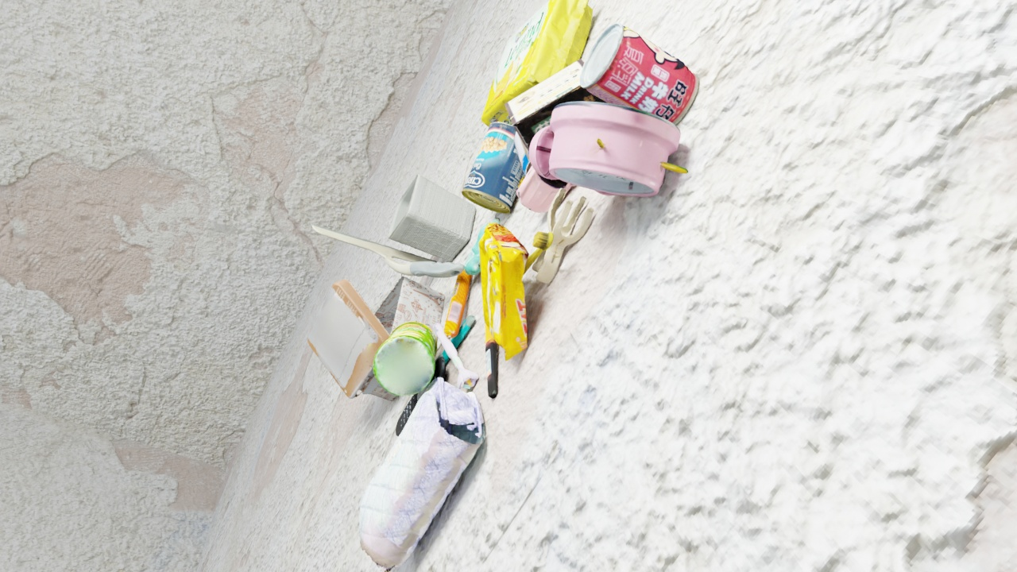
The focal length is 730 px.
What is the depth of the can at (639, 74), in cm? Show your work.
Edge pixels: (591, 49), (689, 109)
Physical size: about 10.8 cm
Size in pixels = sqrt((689 - 591)^2 + (109 - 49)^2) = 115 px
Distance from the camera = focal length * physical size / size in pixels = 730 * 10.8 / 115 = 68.6 cm
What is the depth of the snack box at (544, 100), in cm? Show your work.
Edge pixels: (508, 112), (582, 66)
Physical size: about 10.5 cm
Size in pixels = sqrt((582 - 508)^2 + (112 - 66)^2) = 87 px
Distance from the camera = focal length * physical size / size in pixels = 730 * 10.5 / 87 = 88.1 cm
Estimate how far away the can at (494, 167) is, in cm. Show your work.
Edge pixels: (513, 126), (483, 207)
Physical size: about 12.3 cm
Size in pixels = sqrt((513 - 483)^2 + (207 - 126)^2) = 86 px
Distance from the camera = focal length * physical size / size in pixels = 730 * 12.3 / 86 = 104.4 cm
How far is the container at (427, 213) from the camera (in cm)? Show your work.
Edge pixels: (399, 204), (471, 235)
Physical size: about 12.9 cm
Size in pixels = sqrt((471 - 399)^2 + (235 - 204)^2) = 78 px
Distance from the camera = focal length * physical size / size in pixels = 730 * 12.9 / 78 = 120.7 cm
